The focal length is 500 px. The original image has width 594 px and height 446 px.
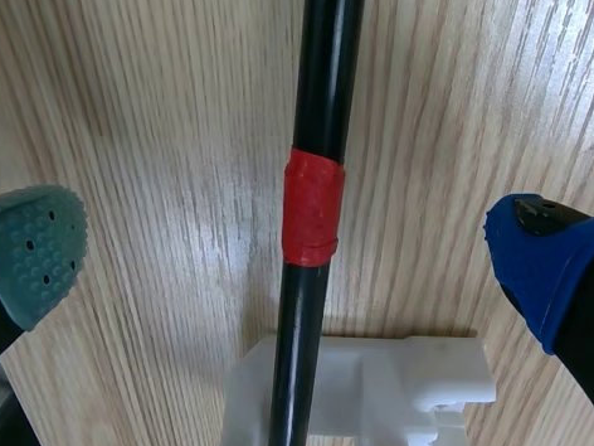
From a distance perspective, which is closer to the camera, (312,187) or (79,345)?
(312,187)

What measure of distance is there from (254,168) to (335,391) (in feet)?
0.27

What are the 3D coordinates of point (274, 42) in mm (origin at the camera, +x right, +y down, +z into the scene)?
(-5, -42, 114)

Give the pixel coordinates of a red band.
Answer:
(313, 208)

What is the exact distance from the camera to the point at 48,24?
0.12 m

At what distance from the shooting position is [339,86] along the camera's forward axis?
0.321 feet

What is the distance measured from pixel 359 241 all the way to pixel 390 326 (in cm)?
3.9

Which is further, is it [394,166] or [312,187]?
[394,166]

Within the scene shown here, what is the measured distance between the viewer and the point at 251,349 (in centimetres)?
17.8

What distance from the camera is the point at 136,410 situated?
0.20m

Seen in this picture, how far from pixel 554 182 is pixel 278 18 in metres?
0.09

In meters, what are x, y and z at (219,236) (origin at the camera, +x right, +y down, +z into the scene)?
(-0.023, 0.004, 0.149)

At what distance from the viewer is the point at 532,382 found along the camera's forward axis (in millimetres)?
181

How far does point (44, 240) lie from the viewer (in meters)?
0.10

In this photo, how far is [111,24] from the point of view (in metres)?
0.11

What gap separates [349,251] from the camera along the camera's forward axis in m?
0.15

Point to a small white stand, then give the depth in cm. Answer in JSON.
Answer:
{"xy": [424, 378], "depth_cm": 15.5}
